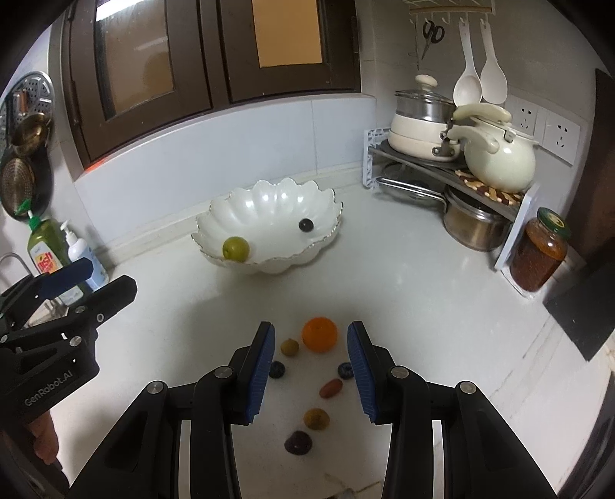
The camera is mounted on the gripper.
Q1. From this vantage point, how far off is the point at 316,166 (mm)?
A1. 571 mm

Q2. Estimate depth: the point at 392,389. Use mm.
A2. 71 mm

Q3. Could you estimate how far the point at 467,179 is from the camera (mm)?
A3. 356 mm

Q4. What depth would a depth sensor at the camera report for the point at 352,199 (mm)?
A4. 575 mm

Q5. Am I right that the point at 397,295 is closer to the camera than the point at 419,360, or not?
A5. no

